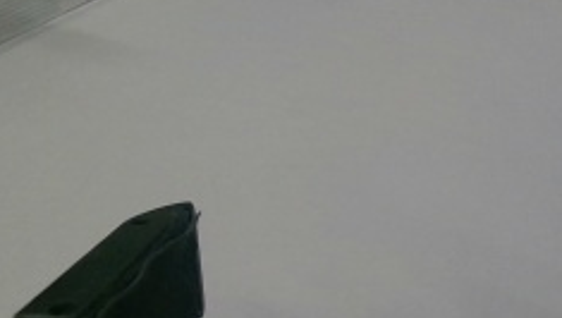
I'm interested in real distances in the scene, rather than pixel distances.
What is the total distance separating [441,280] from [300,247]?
0.181 feet

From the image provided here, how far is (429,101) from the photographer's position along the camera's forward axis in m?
0.258

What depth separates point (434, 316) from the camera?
16.4 centimetres

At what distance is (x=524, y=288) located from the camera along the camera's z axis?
0.540 feet

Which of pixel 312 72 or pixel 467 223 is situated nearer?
pixel 467 223

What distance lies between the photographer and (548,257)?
172mm

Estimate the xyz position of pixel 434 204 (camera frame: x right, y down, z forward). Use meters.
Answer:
(0.062, 0.018, 0.203)

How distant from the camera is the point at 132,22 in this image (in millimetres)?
391

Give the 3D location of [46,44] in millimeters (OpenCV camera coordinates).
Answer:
(-154, -76, 383)

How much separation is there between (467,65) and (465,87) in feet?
0.072

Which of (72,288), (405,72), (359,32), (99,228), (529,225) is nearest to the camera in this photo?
(72,288)

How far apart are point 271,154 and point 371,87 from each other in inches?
2.78

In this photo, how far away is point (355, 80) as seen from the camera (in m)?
0.285

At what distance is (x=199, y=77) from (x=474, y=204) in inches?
7.09

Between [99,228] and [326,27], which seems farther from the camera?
[326,27]

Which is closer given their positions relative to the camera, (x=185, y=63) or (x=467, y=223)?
(x=467, y=223)

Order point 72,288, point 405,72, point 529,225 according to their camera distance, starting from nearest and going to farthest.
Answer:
point 72,288, point 529,225, point 405,72

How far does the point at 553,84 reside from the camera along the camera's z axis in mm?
250

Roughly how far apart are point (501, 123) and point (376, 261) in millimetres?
100

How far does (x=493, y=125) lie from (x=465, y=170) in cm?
3.6

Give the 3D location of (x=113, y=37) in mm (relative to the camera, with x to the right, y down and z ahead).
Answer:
(-109, -81, 376)

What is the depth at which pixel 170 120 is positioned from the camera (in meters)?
0.284

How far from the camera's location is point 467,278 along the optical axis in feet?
0.567
